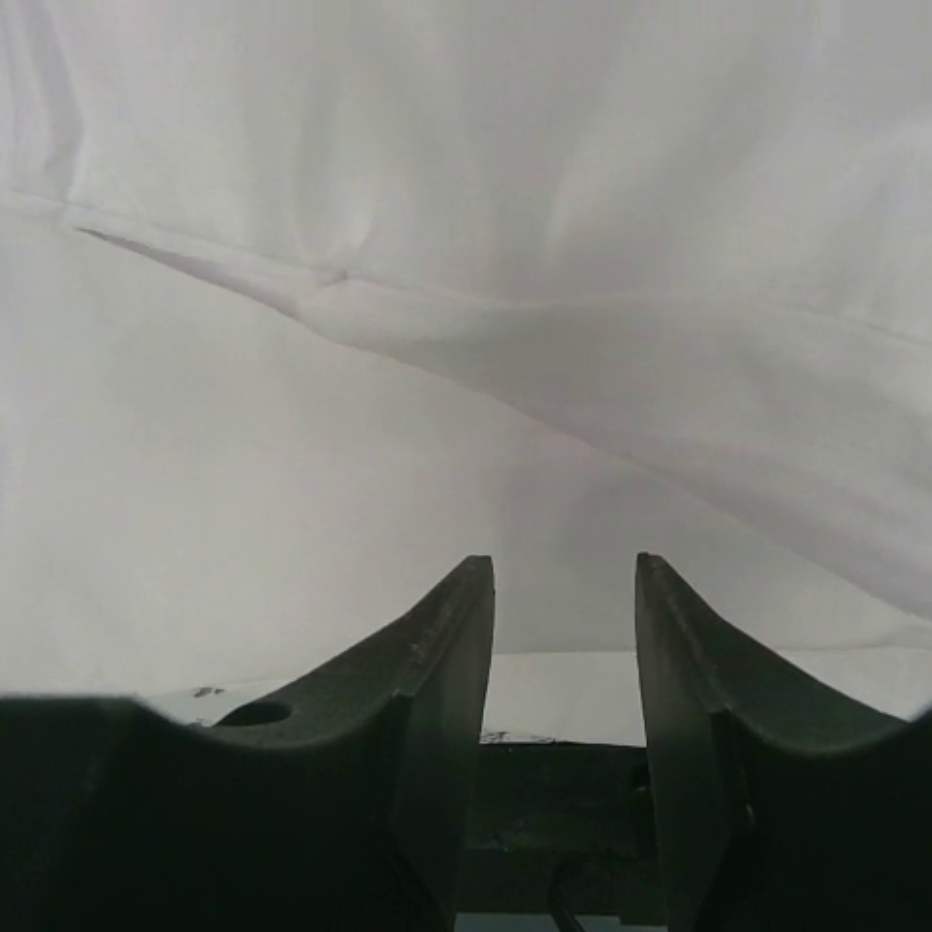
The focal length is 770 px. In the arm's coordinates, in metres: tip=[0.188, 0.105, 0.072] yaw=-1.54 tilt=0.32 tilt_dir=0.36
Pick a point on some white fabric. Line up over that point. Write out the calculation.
White fabric: pixel (787, 296)
Going straight down, the gripper lands at: (590, 424)
Error right in the picture ~ 0.044 m
Error up in the picture ~ 0.038 m
Picture right, in the arm's axes = (cos(yaw), sin(yaw)) = (cos(-1.54), sin(-1.54)) = (0.031, -1.000)
Picture up, in the arm's axes = (-sin(yaw), cos(yaw)) = (1.000, 0.031)
Move = error right * picture right + error up * picture up = 0.044 * (0.031, -1.000) + 0.038 * (1.000, 0.031) = (0.039, -0.043) m
Goal = tip + move = (0.188, 0.105) + (0.039, -0.043) = (0.227, 0.062) m
Length of the move = sqrt(0.039**2 + (-0.043)**2) = 0.058 m
Already lined up (within 0.02 m)? 0.058 >= 0.02, so no
